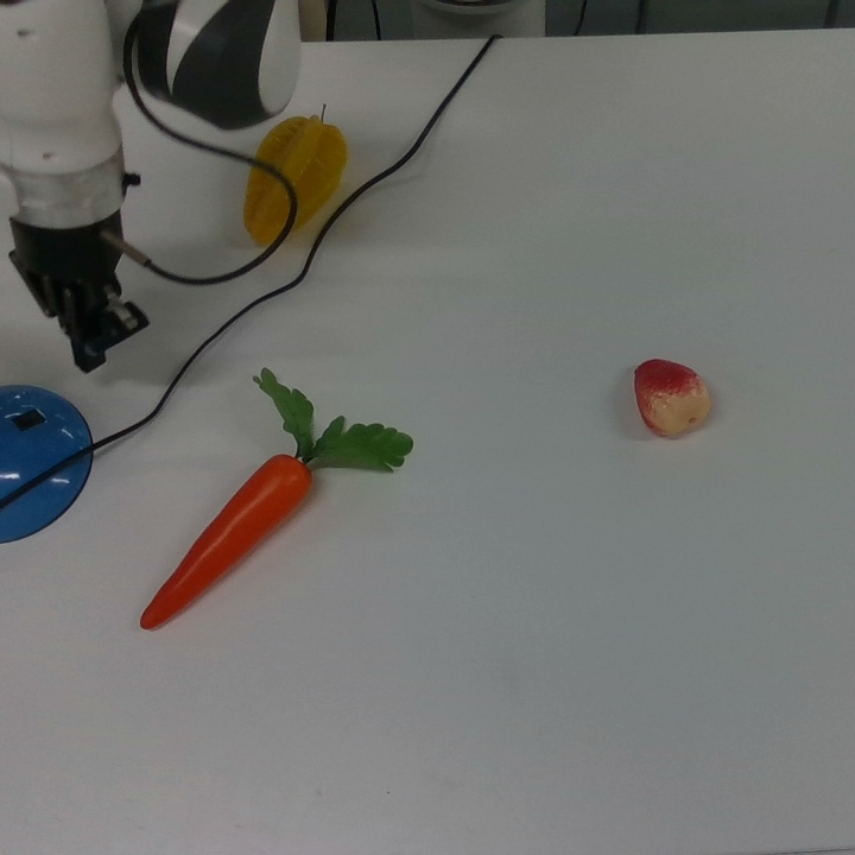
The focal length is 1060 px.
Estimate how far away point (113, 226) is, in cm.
75.9
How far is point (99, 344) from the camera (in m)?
0.825
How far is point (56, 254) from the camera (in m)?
0.745
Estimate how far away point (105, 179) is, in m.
0.713
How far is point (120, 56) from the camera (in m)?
0.698
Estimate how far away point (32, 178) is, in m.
0.685
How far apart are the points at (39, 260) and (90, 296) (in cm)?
4.9
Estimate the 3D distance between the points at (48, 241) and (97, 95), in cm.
12.4
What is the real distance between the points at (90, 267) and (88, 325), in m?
0.083
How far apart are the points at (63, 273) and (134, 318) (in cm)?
6.4
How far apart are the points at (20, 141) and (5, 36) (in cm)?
7.6
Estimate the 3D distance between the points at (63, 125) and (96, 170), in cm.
4.2
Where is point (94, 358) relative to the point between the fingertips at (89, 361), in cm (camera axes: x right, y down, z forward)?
1.3, -0.2, -2.1
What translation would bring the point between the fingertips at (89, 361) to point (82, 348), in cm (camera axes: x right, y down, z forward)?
0.8, -0.9, -3.0
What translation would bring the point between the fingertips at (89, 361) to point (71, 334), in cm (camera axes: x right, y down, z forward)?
-0.1, -2.0, -3.1
